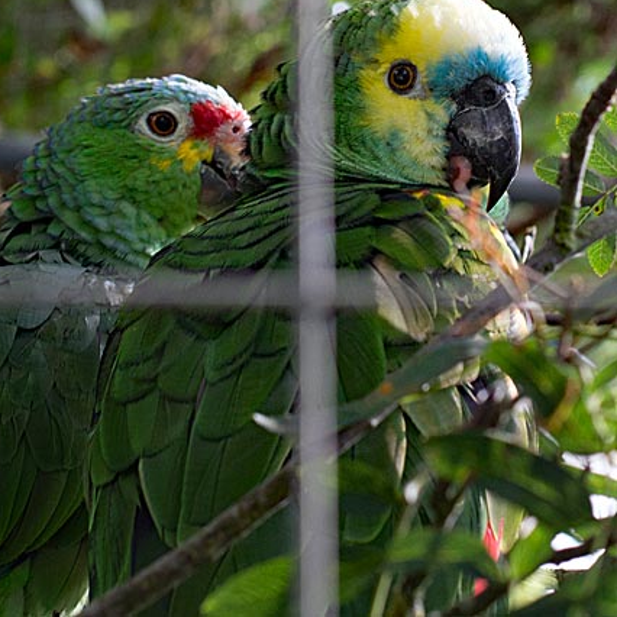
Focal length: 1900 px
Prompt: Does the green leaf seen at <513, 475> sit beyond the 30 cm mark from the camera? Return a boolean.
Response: True

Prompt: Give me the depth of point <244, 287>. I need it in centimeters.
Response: It's roughly 66 cm from the lens.

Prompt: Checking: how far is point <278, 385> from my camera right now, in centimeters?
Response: Close to 63 cm.

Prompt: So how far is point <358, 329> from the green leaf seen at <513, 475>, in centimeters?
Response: Just about 17 cm.

